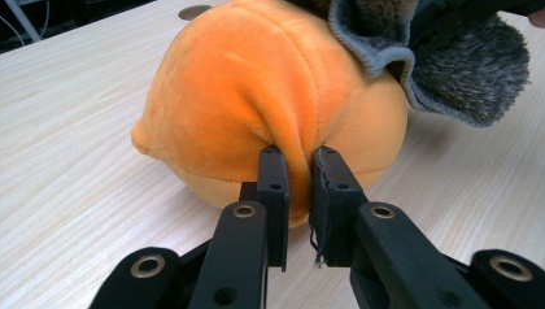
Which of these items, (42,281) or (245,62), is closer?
(245,62)

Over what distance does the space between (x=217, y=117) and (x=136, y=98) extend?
0.608 feet

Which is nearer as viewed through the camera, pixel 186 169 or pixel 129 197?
pixel 186 169

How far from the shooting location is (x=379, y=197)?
17.9 centimetres

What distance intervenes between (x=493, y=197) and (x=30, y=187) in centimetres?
30.6

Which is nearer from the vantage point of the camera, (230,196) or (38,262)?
(230,196)

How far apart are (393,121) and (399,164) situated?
0.264ft

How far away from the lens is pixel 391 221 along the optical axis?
0.067m

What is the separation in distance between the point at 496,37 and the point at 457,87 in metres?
0.028

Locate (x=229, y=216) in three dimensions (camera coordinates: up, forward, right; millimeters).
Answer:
(-15, 69, -11)

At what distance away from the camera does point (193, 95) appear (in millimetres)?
107

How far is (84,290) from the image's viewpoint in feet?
0.479

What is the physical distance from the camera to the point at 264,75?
10.4 cm

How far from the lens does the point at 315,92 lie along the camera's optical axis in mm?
110

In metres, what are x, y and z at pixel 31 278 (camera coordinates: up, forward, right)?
(-0.067, 0.151, -0.130)

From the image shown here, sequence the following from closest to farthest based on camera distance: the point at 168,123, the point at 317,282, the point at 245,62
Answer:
the point at 245,62 < the point at 168,123 < the point at 317,282

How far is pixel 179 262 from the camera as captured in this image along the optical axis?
6.0 centimetres

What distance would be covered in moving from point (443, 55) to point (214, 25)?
0.118 metres

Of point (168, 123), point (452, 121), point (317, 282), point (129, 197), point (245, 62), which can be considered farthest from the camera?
point (452, 121)

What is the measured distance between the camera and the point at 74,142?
21.9 cm

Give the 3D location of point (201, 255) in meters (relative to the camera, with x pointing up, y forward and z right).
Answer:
(-0.024, 0.068, -0.017)

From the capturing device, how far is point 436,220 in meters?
0.167

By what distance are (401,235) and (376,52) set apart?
0.075m
